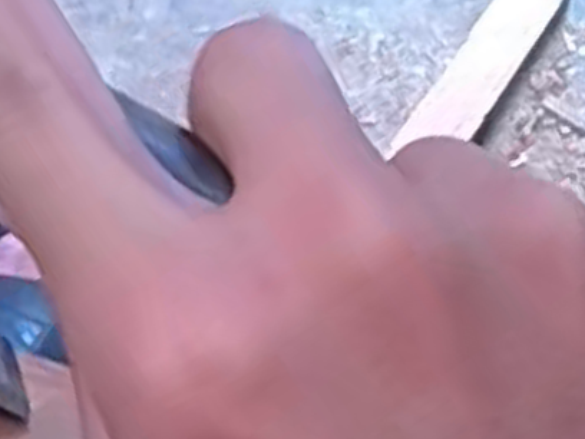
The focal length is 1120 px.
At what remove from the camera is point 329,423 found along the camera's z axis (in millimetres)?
113

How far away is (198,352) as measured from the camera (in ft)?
0.372

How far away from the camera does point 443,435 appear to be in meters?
0.114

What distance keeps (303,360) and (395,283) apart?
0.012 metres

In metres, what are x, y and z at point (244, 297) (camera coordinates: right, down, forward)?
(-0.005, 0.008, 0.115)

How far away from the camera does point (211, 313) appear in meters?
0.115

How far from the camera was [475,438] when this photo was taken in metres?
0.115

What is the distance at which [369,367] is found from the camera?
0.370 ft

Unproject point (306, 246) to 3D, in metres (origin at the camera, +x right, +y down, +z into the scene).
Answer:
(0.001, 0.003, 0.116)

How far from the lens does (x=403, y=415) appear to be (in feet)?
0.371

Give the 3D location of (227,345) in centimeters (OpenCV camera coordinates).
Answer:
(-0.6, 1.2, 11.3)

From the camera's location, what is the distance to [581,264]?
0.401 ft

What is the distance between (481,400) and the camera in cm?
11.5
